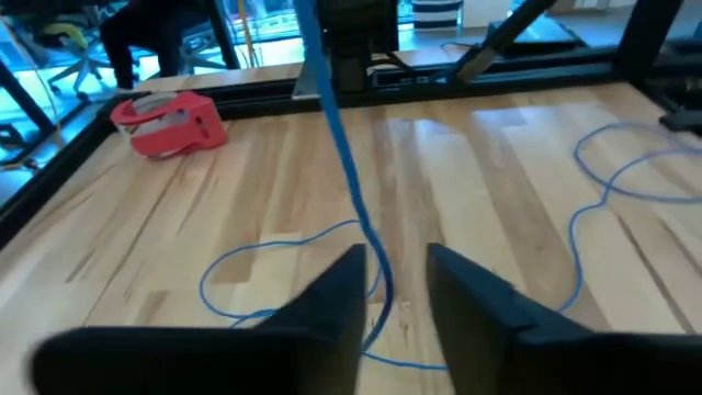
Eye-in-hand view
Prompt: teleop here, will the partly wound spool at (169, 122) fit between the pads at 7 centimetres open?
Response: No

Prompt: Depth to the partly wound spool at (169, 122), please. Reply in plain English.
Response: 42.5 centimetres or so.

